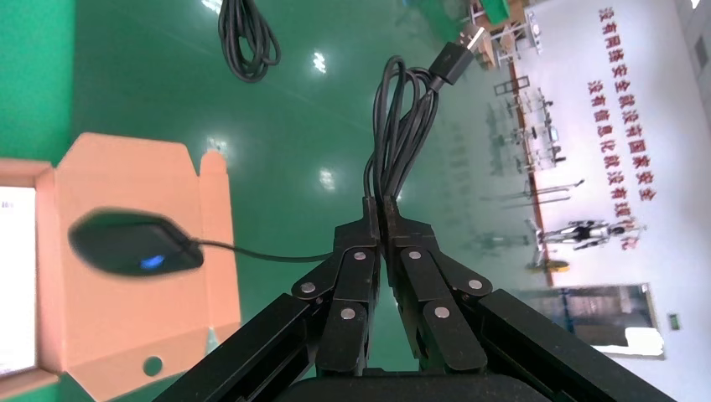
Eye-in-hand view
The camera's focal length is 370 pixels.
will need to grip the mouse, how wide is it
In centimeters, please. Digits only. 8.5
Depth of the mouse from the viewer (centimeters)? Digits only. 47.3
